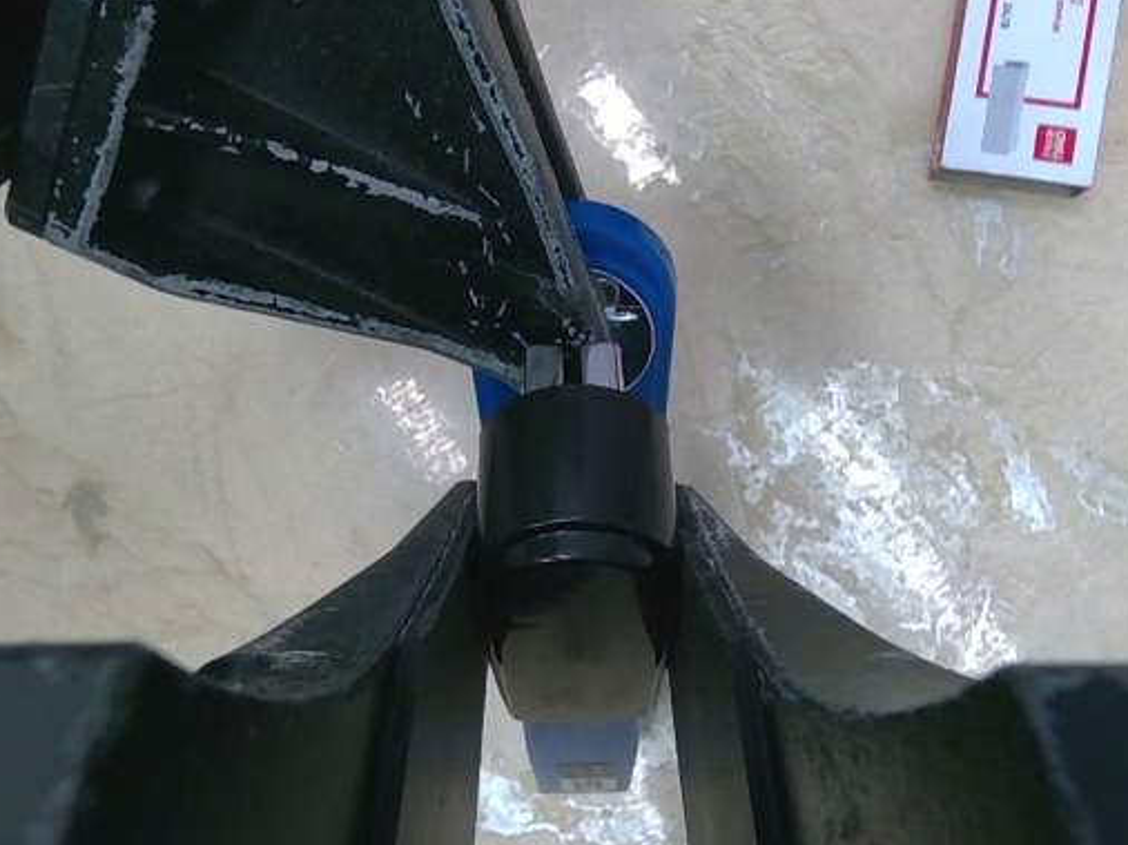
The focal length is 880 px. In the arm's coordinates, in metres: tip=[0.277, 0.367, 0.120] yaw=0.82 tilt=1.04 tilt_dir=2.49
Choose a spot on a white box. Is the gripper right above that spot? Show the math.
White box: pixel (1039, 5)
Spot straight below the gripper: (580, 502)
Gap right in the image ≈ 0.109 m
Gap up in the image ≈ 0.135 m
Image right, in the arm's axes = (cos(yaw), sin(yaw)) = (cos(0.82), sin(0.82)) = (0.682, 0.731)
Image up, in the arm's axes = (-sin(yaw), cos(yaw)) = (-0.731, 0.682)
Move = gap right * image right + gap up * image up = 0.109 * (0.682, 0.731) + 0.135 * (-0.731, 0.682) = (-0.024, 0.172) m
New position = tip + move = (0.277, 0.367) + (-0.024, 0.172) = (0.253, 0.539) m
Length of the move = sqrt((-0.024)^2 + 0.172^2) = 0.174 m
Lined up (within 0.02 m)? 0.174 >= 0.02, so no
